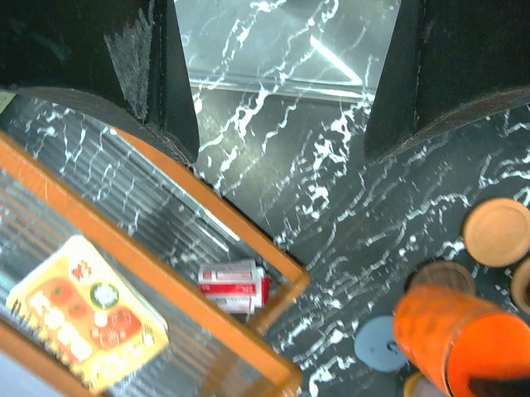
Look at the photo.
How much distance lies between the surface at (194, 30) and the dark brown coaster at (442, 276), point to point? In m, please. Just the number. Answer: 0.431
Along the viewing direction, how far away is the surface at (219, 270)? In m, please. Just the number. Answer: 0.390
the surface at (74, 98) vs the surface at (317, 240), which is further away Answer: surface at (317, 240)
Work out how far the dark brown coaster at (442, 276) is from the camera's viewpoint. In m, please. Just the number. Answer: 0.419
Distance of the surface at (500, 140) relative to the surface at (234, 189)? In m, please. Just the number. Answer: 0.333
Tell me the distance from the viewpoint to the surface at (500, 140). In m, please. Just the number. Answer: 0.397
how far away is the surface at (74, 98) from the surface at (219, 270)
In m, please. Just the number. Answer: 0.337
